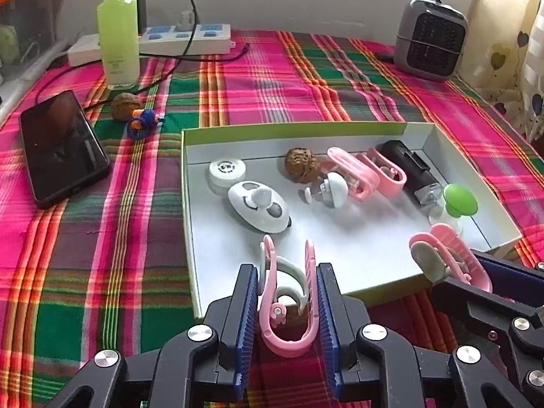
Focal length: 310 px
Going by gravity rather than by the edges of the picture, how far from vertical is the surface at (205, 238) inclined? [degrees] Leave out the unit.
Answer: 89
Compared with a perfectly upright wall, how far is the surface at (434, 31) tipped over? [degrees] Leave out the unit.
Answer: 3
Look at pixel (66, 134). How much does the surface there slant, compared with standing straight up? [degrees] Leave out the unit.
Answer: 87
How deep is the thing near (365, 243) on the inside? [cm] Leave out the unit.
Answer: 3
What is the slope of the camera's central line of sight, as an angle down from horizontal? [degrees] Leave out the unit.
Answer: 49
